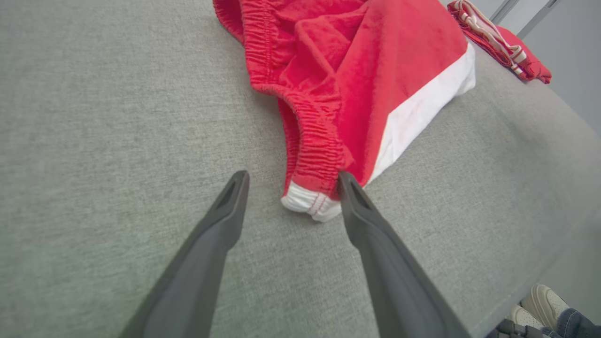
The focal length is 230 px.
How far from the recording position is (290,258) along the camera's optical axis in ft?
0.379

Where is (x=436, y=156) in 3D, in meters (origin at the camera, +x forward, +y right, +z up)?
(0.183, 0.110, 0.004)

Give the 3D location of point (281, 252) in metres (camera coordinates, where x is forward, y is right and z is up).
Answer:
(0.116, -0.009, -0.046)

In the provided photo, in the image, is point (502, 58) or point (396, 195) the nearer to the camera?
point (396, 195)

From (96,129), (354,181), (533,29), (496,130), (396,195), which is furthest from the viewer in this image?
(533,29)

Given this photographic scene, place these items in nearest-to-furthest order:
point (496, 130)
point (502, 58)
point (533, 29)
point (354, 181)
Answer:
point (354, 181)
point (496, 130)
point (502, 58)
point (533, 29)

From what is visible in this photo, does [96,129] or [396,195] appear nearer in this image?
[96,129]

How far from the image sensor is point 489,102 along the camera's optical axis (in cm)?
25.7

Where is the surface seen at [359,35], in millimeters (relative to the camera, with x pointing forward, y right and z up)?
(162, 43, 89)

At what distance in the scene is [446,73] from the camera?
7.80 inches

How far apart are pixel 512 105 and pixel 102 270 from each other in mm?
404

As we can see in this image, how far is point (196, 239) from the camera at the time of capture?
0.069 meters

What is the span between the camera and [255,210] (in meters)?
0.122

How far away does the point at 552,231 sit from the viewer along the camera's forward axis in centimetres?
18.4

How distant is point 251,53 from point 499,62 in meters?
0.398

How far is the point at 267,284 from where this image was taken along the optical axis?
0.352ft

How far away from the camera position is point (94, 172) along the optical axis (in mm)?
108

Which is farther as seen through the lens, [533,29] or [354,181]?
[533,29]

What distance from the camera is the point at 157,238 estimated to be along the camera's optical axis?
0.104 metres

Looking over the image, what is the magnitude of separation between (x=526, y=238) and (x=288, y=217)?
0.191m

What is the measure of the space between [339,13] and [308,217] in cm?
16.2

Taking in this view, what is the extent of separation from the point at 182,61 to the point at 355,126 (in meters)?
0.126
